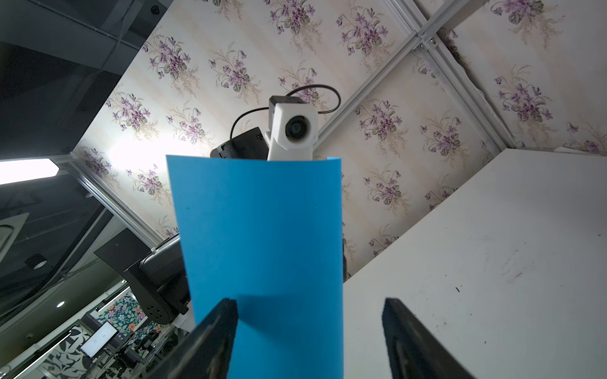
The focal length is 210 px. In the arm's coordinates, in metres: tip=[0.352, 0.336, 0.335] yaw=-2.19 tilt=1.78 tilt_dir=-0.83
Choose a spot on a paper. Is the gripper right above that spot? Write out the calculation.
Paper: at (235, 267)
Where the gripper would land: (306, 309)
Gap right in the image ≈ -0.010 m
Gap up in the image ≈ -0.001 m
Image right, in the arm's axes = (cos(yaw), sin(yaw)) = (cos(-2.19), sin(-2.19)) = (-0.580, -0.814)
Image up, in the arm's axes = (-sin(yaw), cos(yaw)) = (0.814, -0.580)
Move = gap right × image right + gap up × image up = -0.010 × (-0.580, -0.814) + (-0.001) × (0.814, -0.580) = (0.005, 0.009) m
Target = tip + move = (0.352, 0.336) + (0.005, 0.009) = (0.357, 0.345) m
Distance to move = √(0.005² + 0.009²) = 0.010 m
Lined up (within 0.02 m)? 0.010 < 0.02, so yes
